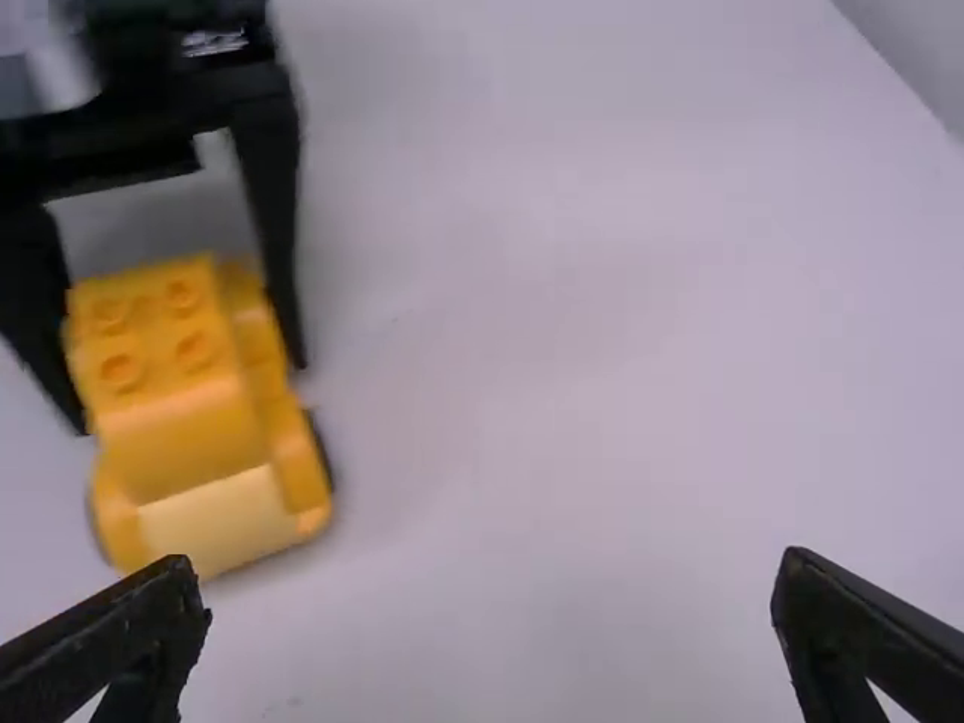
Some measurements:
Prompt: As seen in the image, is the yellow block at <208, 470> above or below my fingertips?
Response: In the image, the yellow block at <208, 470> is above the fingertips.

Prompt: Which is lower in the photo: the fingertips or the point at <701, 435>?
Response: The fingertips are lower in the photo.

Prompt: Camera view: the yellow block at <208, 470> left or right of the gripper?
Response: Left.

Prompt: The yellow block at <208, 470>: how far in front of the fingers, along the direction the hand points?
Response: Something like 0.050m.

